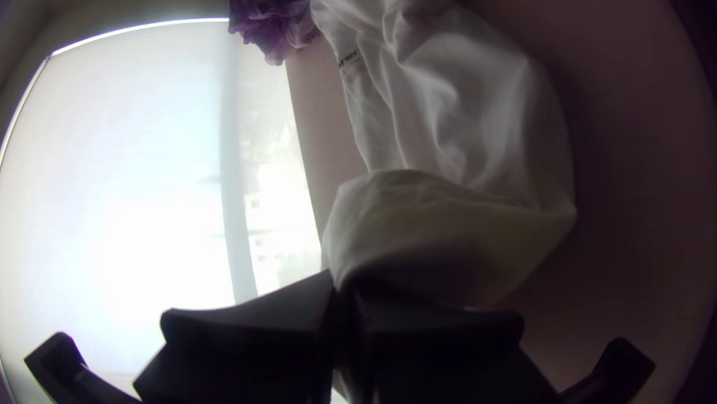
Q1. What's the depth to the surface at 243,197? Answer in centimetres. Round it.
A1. 67 centimetres

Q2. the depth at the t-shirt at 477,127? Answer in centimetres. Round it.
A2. 14 centimetres

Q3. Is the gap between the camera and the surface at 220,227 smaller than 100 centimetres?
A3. Yes

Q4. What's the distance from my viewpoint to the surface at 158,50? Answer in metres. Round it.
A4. 0.67 metres

